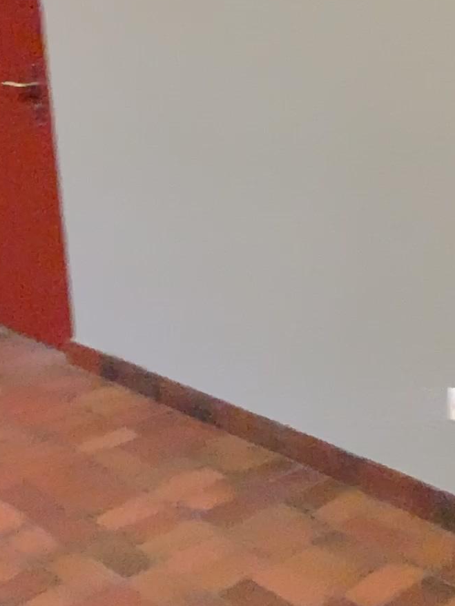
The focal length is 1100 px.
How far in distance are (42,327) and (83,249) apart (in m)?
0.50

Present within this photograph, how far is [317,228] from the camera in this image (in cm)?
290

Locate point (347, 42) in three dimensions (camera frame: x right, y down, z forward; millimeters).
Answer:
(295, -639, 2660)

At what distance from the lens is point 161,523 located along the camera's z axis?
2.89m

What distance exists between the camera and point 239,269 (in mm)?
3194

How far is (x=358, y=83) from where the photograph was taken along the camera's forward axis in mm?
2669

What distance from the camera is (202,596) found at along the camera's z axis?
101 inches

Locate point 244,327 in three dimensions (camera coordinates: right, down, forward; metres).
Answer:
(0.05, 0.07, 3.24)

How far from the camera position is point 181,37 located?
315cm

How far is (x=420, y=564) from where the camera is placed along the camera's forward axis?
2.62 m

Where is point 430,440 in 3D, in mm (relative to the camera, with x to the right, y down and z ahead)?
(513, 348, 2779)

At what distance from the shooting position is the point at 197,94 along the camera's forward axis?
124 inches

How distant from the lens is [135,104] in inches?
134
